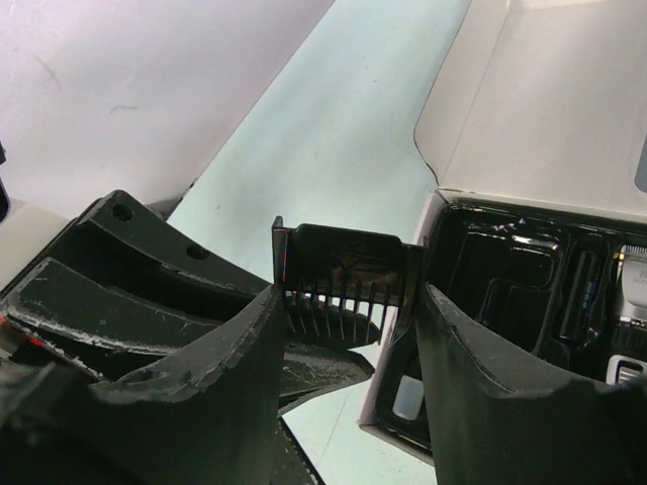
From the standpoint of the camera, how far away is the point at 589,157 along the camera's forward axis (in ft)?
1.025

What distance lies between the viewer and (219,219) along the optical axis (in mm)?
617

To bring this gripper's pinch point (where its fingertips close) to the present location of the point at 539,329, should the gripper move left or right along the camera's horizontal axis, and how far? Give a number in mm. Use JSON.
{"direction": "right", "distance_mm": 147}

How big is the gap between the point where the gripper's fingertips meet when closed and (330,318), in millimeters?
13

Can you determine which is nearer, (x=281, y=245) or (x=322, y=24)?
(x=281, y=245)

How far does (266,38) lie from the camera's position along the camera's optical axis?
683 millimetres

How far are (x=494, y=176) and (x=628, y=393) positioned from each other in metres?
0.337

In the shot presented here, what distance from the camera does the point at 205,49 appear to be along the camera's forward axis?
0.643m

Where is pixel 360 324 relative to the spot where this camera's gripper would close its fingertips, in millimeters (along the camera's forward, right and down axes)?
(10, 4, 12)

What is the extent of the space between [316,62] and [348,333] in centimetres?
53.7

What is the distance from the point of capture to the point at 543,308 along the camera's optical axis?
1.015 feet

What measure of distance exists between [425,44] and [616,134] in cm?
27.3

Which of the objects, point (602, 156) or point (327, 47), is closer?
point (602, 156)

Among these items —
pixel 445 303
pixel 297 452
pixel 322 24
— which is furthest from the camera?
pixel 322 24

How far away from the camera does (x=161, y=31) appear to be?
23.65 inches

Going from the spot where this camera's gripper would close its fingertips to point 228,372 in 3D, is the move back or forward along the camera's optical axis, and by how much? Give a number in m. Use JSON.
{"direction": "back", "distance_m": 0.071}

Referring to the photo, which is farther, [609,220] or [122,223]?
[609,220]

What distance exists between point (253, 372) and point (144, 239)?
0.336ft

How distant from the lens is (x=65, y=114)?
0.597 meters

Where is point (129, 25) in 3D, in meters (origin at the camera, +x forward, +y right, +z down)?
(0.578, -0.249, -0.280)

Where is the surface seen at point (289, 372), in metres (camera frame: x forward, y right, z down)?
(0.162, -0.012, 0.048)

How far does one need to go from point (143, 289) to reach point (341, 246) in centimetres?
8.9

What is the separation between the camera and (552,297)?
0.306 meters

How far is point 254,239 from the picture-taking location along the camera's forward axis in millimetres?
566

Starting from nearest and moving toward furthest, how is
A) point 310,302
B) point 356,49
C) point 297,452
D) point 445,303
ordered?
1. point 445,303
2. point 310,302
3. point 297,452
4. point 356,49

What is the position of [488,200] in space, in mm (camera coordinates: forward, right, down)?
(347, 136, -34)

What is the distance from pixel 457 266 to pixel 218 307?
0.253 m
